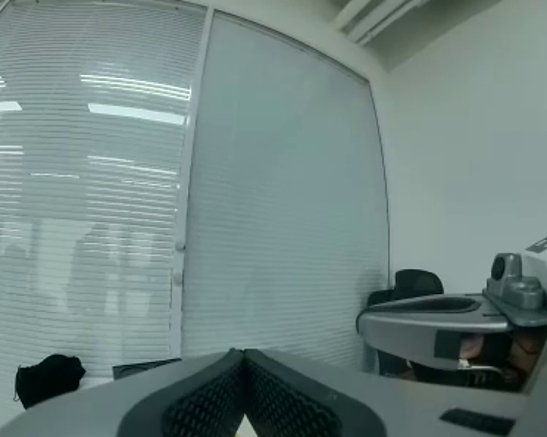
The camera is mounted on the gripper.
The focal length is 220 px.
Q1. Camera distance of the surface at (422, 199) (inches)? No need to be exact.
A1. 47

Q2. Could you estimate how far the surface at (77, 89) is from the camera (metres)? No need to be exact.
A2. 0.55

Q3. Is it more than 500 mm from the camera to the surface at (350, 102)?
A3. Yes.

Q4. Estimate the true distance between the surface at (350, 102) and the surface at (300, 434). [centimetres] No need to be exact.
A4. 146

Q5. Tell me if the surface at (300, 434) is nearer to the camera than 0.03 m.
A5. No.

